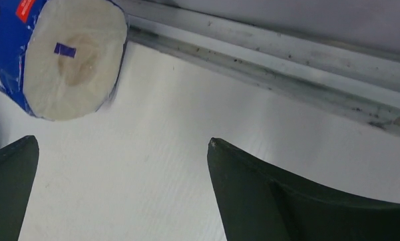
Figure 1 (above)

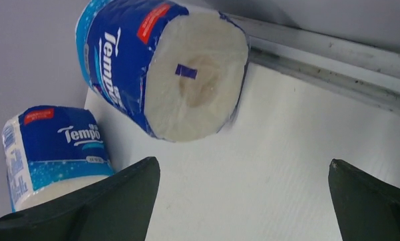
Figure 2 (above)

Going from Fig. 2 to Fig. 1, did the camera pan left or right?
right
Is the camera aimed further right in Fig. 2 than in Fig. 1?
no
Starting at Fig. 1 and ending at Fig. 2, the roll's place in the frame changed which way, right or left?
right
